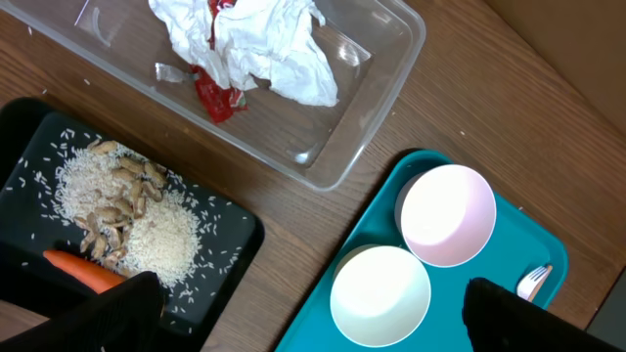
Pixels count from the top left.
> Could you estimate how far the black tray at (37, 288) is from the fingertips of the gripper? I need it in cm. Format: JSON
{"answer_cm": 37.8}
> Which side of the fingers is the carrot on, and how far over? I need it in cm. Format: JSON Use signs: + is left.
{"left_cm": 22.6}
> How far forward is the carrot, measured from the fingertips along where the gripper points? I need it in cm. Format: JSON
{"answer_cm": 18.1}
